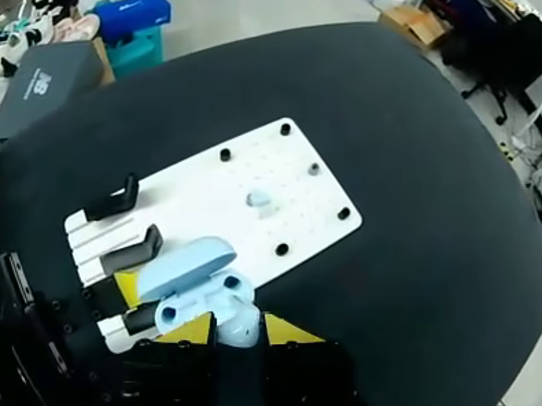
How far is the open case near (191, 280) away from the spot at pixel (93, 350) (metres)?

About 0.210 m, straight-line.

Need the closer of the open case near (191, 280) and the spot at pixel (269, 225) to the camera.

The open case near (191, 280) sits closer.

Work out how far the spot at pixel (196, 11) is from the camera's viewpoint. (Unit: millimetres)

Looks like 1631 mm.

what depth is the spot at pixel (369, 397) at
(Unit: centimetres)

It's 24.9 cm away.

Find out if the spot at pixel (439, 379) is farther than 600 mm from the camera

no

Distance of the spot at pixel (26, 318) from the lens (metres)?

Approximately 0.102 m.

